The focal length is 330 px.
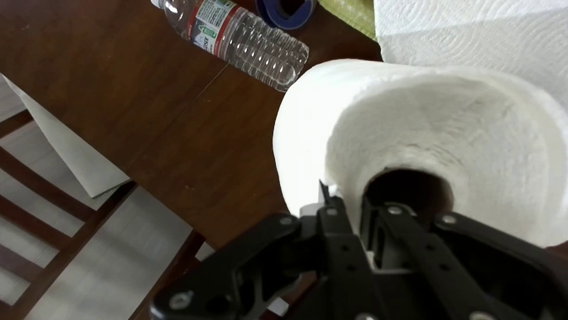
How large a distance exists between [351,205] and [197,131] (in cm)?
41.2

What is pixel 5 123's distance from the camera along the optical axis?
932mm

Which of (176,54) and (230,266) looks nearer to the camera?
(230,266)

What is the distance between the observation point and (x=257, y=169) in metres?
0.538

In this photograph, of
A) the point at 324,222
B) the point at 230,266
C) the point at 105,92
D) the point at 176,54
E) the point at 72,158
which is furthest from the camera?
the point at 72,158

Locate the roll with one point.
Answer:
(306, 128)

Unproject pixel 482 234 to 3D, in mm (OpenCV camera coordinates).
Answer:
(66, 24, 110)

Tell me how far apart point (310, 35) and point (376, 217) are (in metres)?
0.331

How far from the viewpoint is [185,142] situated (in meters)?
0.539

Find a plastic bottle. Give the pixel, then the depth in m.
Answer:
[240, 40], 0.392 m

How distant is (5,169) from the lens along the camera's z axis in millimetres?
862

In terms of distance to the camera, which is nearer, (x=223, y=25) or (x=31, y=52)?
(x=223, y=25)

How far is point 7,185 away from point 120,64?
2.168ft

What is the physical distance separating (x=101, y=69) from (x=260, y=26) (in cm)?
27.7

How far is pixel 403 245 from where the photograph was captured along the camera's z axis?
10.0 cm

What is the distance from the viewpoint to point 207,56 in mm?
457

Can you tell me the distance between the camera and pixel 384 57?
0.386 m

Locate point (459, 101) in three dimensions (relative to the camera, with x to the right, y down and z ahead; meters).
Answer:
(0.077, -0.027, 0.145)

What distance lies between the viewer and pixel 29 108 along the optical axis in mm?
735
